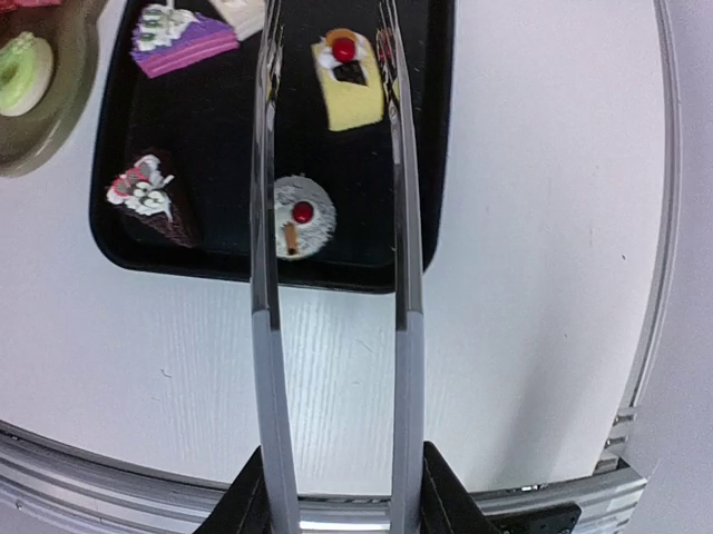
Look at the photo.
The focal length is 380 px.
Getting the TCP in line with the yellow cake seen at [358, 114] takes 9 mm right and 73 mm up.
The pink cake seen at [174, 39] is located 255 mm from the end effector's fingertips.
The black tray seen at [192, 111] lies to the gripper's left.
